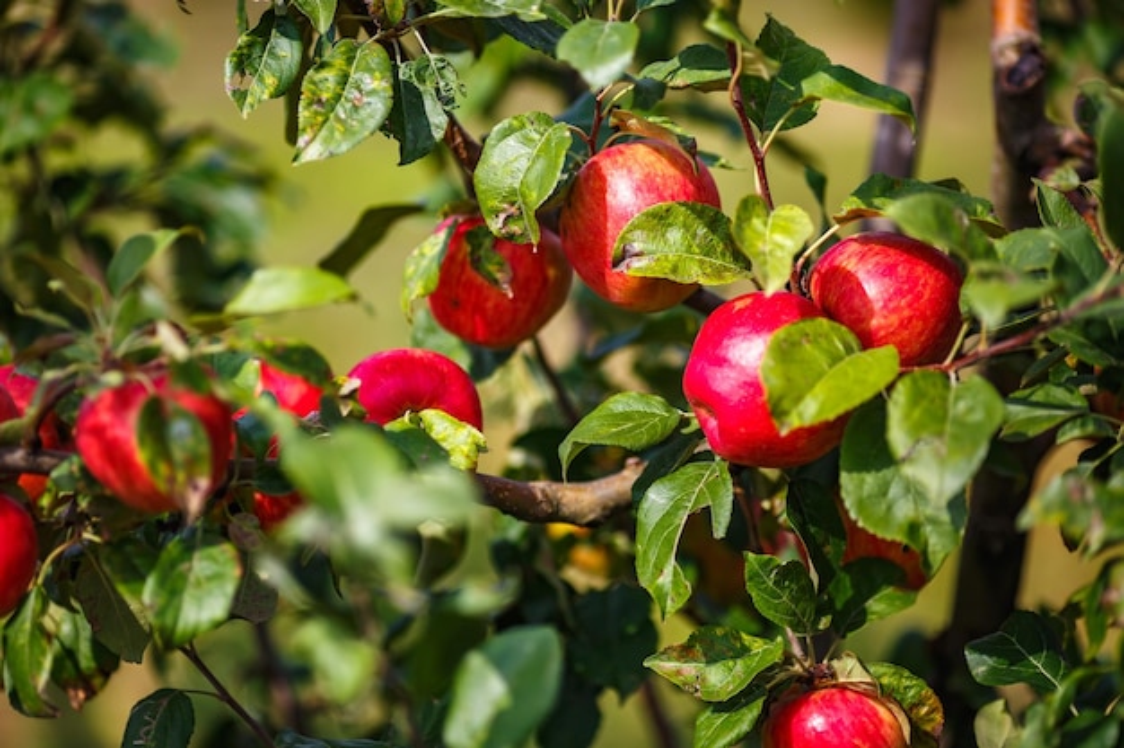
**Give me the width of the ripe apple seen at <744, 388>, please. [inches] No need to be exact.**
I'd say 3 inches.

**Give me the width of the green leaf seen at <893, 492>, please. [inches] No need to be exact.**
I'd say 2 inches.

**check: width of the bright green leaf seen at <670, 522> < 2.7 inches?**
Yes.

**Tell me the distance between the ripe apple seen at <744, 388> and the green leaf seen at <893, 492>. [inches] No need to be exact.**
My estimate is 3 inches.

**Tell me the distance from the camera to the ripe apple seen at <744, 388>. [inches] No need to be exact.**
Its depth is about 32 inches.

**What distance separates the green leaf seen at <893, 492> from the camera? [inches] No need to be exact.**
The depth is 30 inches.

